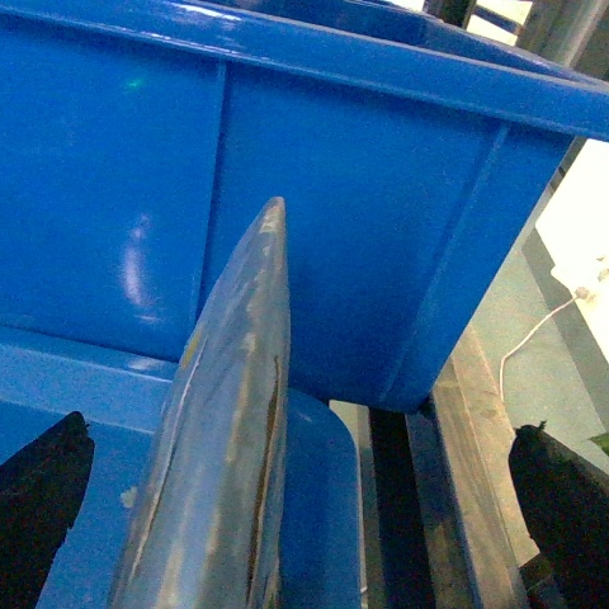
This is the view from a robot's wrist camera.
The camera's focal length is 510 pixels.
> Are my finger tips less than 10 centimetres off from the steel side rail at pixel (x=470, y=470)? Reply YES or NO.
NO.
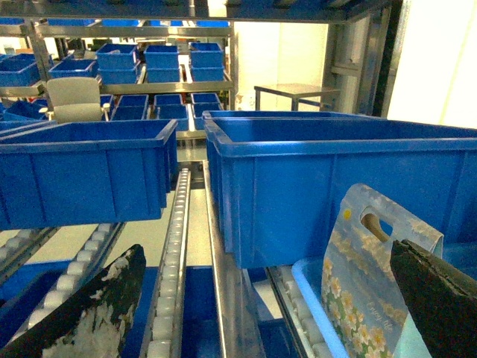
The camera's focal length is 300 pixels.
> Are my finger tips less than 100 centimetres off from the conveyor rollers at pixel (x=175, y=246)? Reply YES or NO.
YES.
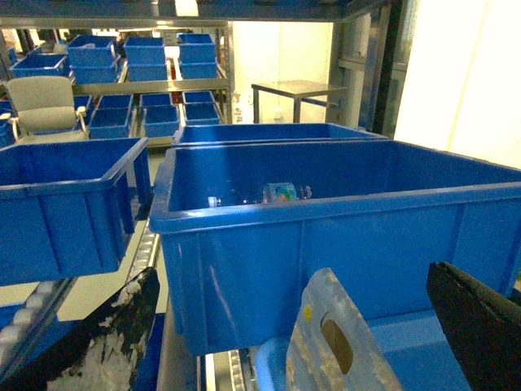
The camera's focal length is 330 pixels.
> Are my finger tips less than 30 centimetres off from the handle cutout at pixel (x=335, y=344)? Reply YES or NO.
YES.
